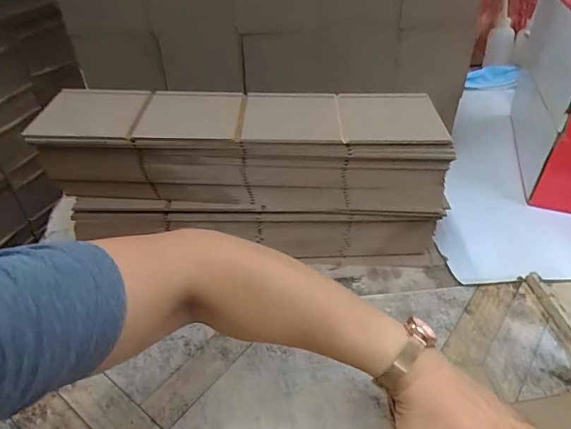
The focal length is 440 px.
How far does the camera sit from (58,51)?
0.711 m

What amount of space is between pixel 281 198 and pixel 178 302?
0.678 feet

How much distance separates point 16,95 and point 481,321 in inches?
29.46

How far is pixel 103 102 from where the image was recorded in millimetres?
519

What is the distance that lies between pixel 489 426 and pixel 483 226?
0.422 m

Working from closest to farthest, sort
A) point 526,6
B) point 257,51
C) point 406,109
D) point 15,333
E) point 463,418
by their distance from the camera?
point 15,333
point 463,418
point 406,109
point 257,51
point 526,6

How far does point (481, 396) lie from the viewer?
33.9 centimetres

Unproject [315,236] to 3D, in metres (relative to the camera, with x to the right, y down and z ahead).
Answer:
(0.038, 0.027, 0.542)

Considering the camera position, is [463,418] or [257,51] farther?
[257,51]

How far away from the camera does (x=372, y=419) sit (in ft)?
1.306

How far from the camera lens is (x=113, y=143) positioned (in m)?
0.441

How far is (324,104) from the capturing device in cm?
52.1

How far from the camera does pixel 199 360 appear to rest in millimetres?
443

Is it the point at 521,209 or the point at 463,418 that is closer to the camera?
the point at 463,418

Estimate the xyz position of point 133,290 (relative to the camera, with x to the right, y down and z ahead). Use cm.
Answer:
(-10.9, 5.4, 31.6)

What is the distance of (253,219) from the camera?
519mm

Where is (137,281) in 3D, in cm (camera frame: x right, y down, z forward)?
(-10.5, 4.8, 31.5)

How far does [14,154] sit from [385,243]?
564 mm

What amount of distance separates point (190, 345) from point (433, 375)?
24.5cm

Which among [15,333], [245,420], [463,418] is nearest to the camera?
[15,333]

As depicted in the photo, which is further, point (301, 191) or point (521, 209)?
point (521, 209)

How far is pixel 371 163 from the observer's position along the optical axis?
0.464 meters

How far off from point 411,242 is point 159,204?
315 mm
